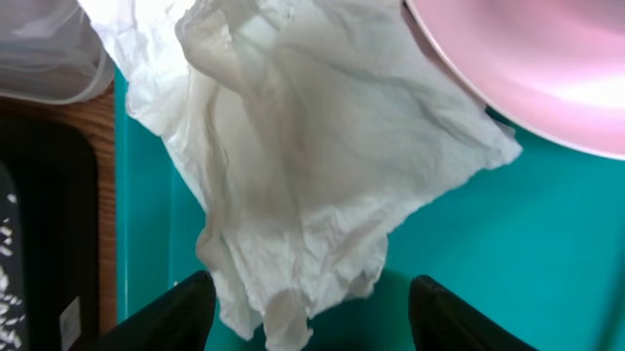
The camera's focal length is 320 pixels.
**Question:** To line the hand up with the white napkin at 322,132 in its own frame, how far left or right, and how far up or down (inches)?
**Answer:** right: 0.2 in, then up: 1.5 in

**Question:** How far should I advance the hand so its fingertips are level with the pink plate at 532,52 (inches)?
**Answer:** roughly 1.4 in

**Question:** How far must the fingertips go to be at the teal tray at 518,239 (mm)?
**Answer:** roughly 90 mm

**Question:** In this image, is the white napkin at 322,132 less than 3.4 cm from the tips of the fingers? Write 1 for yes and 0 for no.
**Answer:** 0

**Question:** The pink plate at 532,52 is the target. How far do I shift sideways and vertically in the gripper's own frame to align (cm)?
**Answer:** right: 6.9 cm, then up: 6.4 cm

